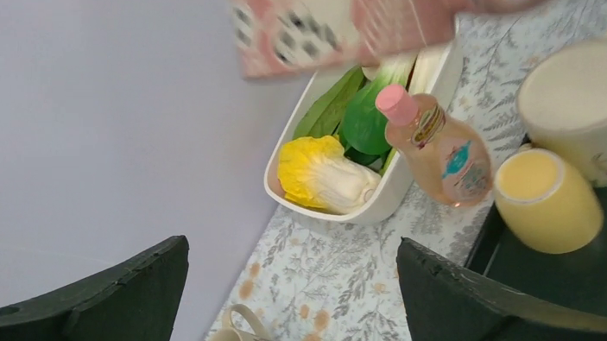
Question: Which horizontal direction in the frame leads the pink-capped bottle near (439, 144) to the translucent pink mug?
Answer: Left.

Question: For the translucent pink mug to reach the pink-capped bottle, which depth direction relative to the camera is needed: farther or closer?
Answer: Farther.

